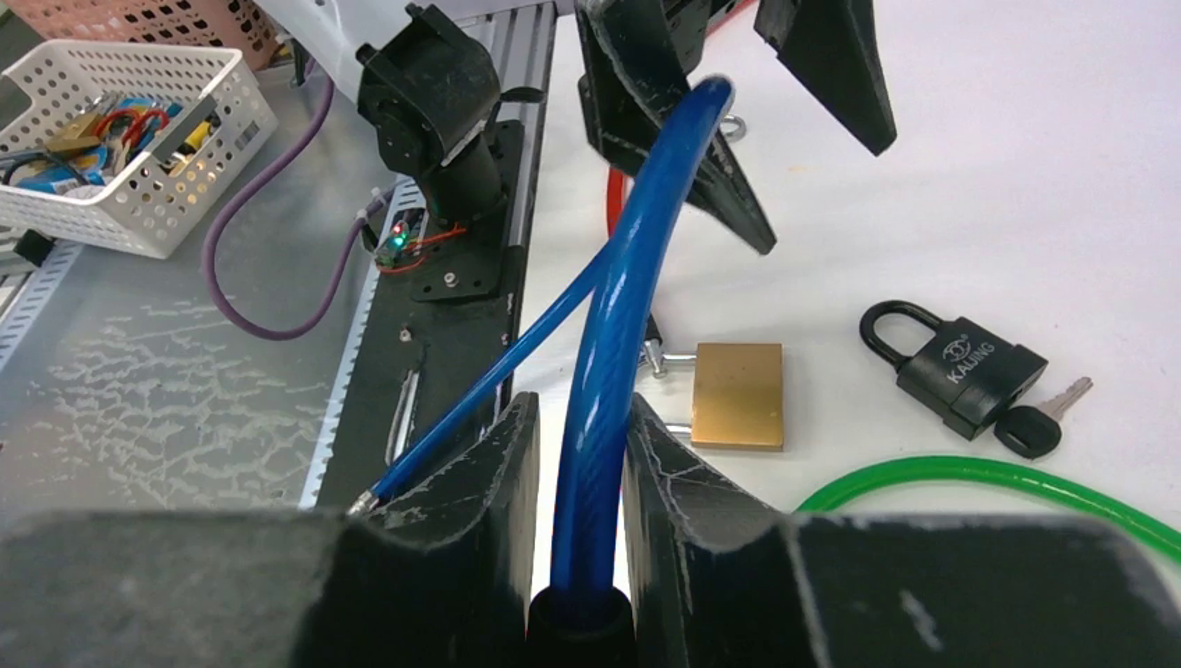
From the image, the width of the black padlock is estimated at 2.1 in.
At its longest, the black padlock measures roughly 3.5 in.
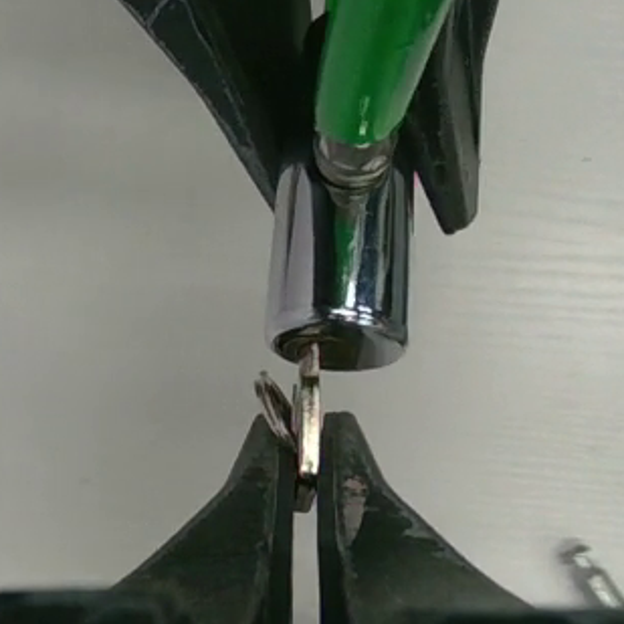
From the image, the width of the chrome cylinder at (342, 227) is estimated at 0.8 in.
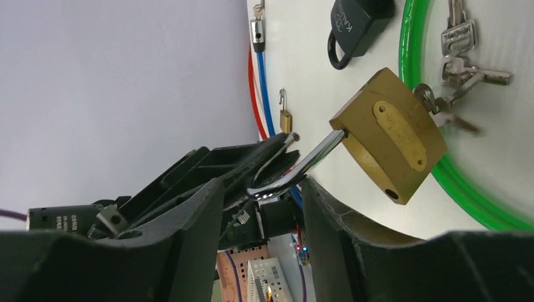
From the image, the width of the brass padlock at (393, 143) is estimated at 2.5 in.
